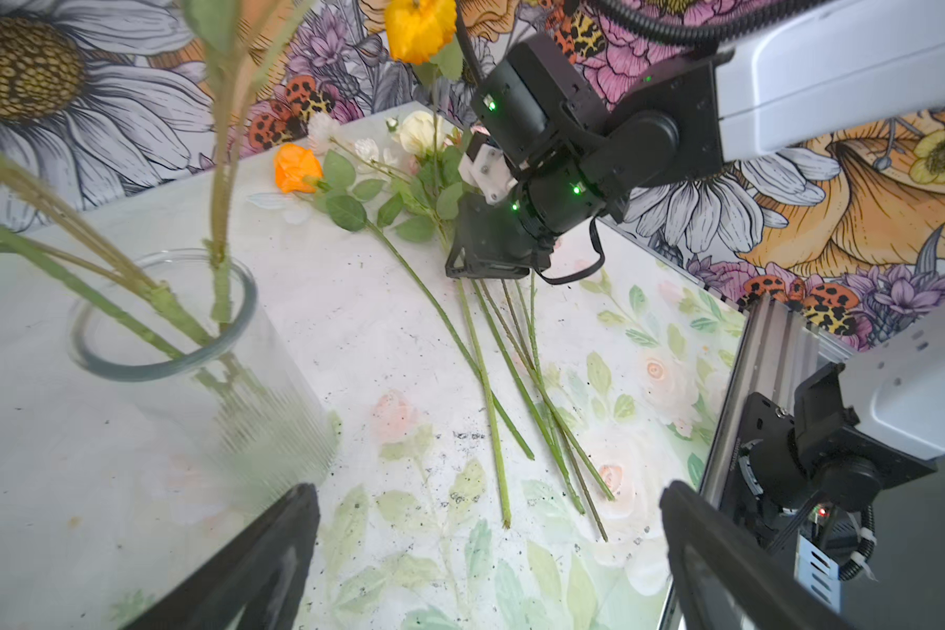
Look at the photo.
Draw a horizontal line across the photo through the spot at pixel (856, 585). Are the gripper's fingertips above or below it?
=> above
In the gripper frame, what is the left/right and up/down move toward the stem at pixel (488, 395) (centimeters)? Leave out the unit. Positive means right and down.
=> [-0.5, 15.8]
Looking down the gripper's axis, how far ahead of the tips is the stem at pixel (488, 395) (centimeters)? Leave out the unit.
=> 22.9
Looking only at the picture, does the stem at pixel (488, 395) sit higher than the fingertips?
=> yes
